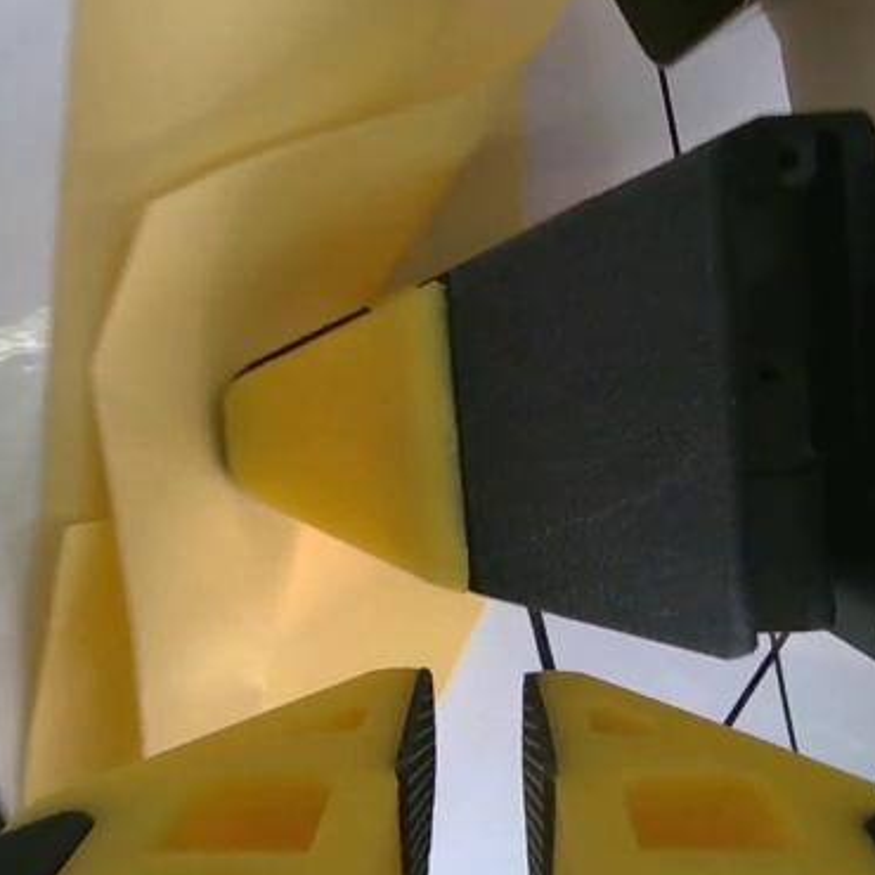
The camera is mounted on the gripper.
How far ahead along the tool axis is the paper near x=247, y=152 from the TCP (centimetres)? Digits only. 7
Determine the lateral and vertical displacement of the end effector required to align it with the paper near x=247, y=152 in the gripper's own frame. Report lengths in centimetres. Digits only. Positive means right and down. [-3, -4]
